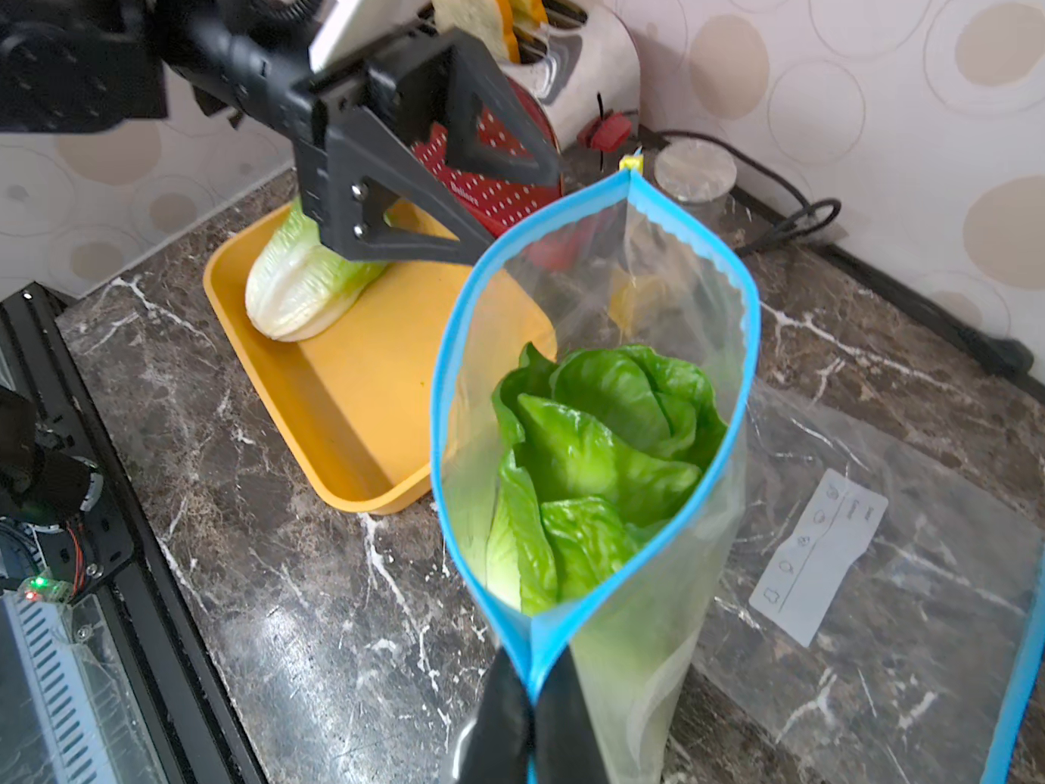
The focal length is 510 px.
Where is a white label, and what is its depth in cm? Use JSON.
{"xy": [832, 533], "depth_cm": 44.0}
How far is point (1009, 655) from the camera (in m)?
0.39
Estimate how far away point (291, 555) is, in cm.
47.2
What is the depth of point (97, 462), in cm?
51.9
